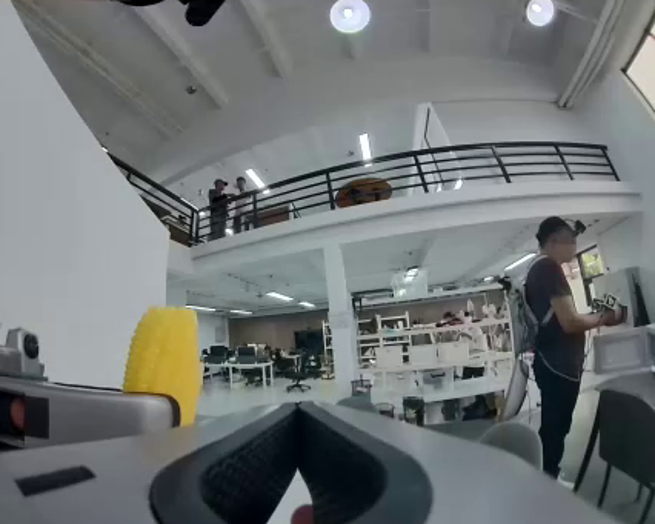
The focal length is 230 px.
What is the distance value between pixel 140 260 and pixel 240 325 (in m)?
6.241

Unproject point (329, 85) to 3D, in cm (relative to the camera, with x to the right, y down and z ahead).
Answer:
(12.1, -323.6, 379.8)

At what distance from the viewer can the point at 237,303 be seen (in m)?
6.374

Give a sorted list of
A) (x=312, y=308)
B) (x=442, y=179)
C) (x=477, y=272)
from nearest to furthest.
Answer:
(x=442, y=179), (x=477, y=272), (x=312, y=308)

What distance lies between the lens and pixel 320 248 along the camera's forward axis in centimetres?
307.8

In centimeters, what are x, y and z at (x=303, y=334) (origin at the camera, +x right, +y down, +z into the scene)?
(-70.6, 221.4, 683.5)

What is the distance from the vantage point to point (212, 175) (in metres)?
5.933

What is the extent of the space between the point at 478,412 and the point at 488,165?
326.7 centimetres

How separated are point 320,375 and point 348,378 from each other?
4.578m

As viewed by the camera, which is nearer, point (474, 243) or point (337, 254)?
point (337, 254)

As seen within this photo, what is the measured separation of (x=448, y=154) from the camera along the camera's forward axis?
3284 mm

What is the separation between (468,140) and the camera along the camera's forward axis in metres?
3.307

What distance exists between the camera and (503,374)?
8.557 ft

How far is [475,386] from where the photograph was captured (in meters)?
2.453

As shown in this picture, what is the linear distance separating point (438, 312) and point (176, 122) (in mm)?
8584

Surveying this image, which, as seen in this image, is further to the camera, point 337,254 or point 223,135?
point 223,135

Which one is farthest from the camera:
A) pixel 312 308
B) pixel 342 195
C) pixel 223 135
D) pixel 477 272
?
pixel 312 308

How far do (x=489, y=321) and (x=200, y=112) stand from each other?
20.574 ft

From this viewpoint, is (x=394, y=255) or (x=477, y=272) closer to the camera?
(x=394, y=255)

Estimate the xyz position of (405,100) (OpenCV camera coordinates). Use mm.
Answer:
(1394, -2813, 3657)

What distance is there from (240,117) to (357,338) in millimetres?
4643

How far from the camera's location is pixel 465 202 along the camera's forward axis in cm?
273.6

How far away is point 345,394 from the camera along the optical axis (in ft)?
8.202
